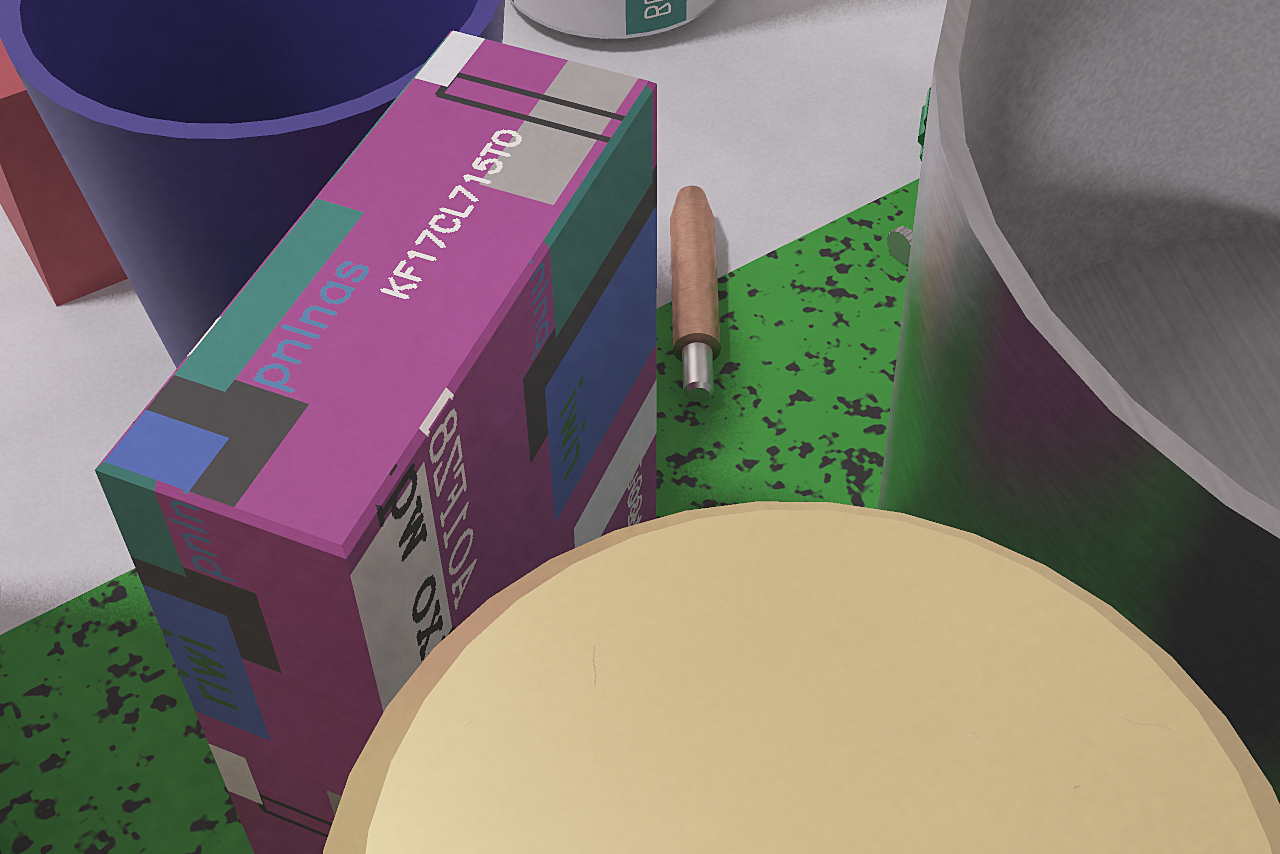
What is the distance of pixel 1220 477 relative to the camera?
16.0cm

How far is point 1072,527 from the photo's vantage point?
182 millimetres

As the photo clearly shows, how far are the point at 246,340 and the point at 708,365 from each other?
12.9 cm

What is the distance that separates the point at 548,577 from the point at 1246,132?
0.685 ft

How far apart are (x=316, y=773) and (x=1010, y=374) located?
0.094m

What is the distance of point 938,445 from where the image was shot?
0.211 m

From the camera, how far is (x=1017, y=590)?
133 mm

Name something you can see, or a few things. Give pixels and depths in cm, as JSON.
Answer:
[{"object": "box", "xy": [401, 415], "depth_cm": 16.5}]

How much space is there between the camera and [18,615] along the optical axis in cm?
26.6

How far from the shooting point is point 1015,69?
0.819 feet

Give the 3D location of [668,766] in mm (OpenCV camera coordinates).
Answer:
(2, 26, 123)

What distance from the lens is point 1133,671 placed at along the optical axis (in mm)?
128

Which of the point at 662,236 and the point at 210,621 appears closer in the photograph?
the point at 210,621

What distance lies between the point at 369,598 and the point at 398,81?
3.17 inches

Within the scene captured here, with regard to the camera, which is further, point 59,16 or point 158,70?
point 158,70

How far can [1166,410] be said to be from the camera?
0.937ft

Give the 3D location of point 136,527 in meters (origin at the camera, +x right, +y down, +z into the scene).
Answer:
(-0.052, 0.010, 0.168)
